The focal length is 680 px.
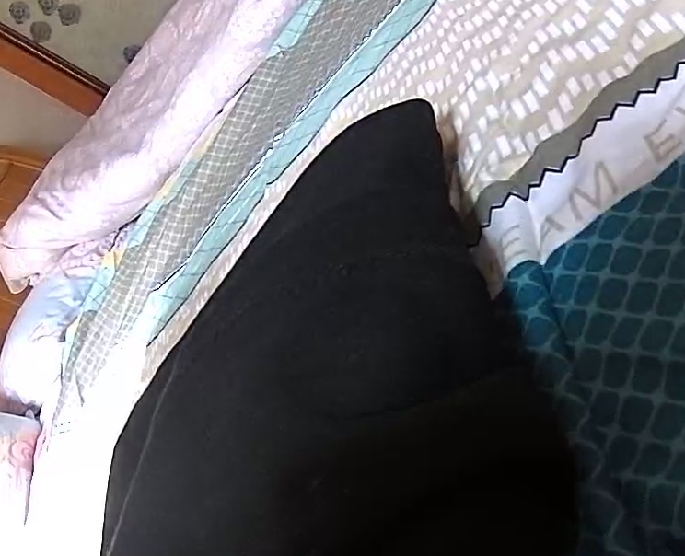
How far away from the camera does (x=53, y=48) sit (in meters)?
2.391

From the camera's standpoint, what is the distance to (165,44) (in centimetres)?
150.2

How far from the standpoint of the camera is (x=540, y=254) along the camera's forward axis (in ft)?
0.774

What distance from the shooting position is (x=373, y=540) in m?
0.133

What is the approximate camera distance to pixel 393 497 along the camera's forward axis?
0.137m

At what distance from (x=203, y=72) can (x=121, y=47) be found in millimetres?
1536

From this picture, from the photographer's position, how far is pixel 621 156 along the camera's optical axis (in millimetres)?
226

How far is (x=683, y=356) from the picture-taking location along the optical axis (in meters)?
0.161

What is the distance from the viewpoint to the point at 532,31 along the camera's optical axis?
1.110ft

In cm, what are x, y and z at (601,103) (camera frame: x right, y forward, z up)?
(9.8, 25.1, 7.1)

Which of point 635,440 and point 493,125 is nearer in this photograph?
point 635,440

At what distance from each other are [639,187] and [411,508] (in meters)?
0.138

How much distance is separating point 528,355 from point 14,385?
1226 millimetres

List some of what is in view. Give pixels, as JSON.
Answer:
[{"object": "pants", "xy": [332, 427]}]

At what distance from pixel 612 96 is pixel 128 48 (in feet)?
8.208

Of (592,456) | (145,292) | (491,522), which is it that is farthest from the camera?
(145,292)

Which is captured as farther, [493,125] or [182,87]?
[182,87]

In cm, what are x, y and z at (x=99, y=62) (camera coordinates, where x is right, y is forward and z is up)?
(-95.3, 245.1, 84.5)
